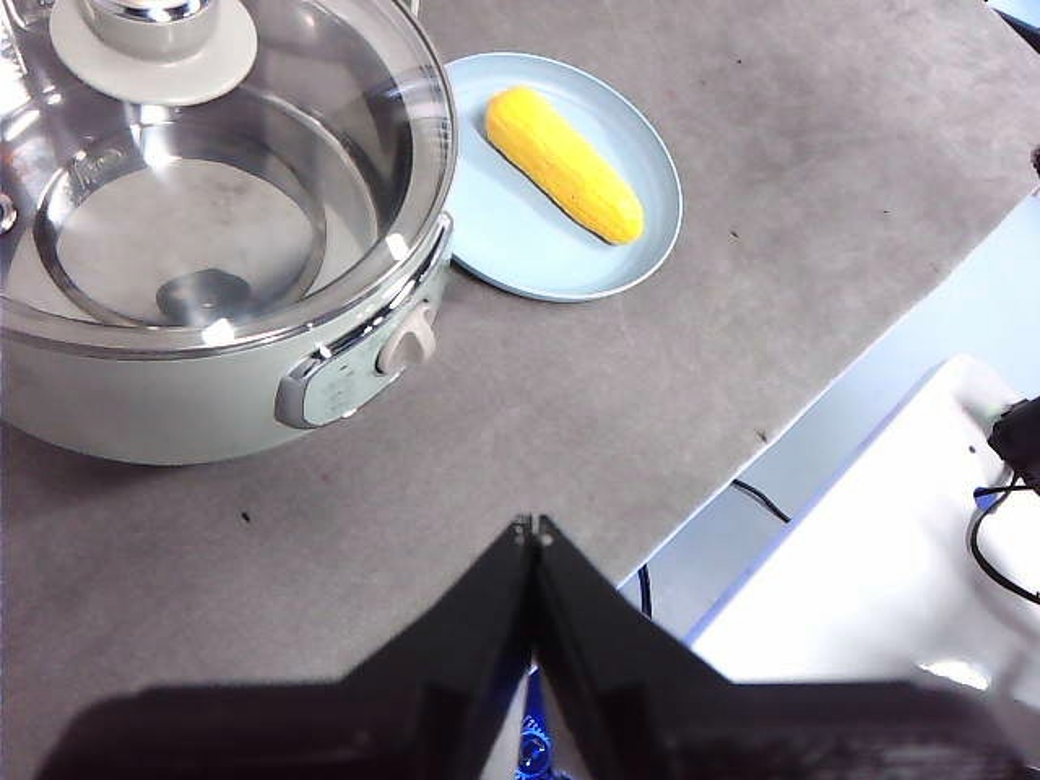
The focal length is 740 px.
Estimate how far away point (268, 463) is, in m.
0.389
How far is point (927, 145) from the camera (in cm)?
64.9
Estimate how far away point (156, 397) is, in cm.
28.9
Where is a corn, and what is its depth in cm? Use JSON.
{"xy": [525, 129], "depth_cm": 48.7}
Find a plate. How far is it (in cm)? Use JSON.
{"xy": [514, 239], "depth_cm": 48.1}
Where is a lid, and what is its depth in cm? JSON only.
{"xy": [229, 220], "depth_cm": 40.8}
